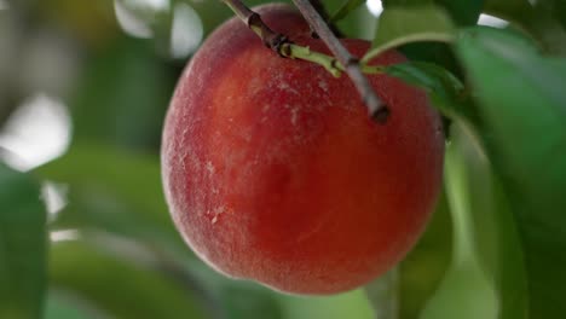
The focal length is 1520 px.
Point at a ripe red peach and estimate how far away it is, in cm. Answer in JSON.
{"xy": [295, 163], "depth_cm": 36.3}
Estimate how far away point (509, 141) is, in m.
0.301
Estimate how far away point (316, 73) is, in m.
0.371
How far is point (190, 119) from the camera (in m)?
0.383
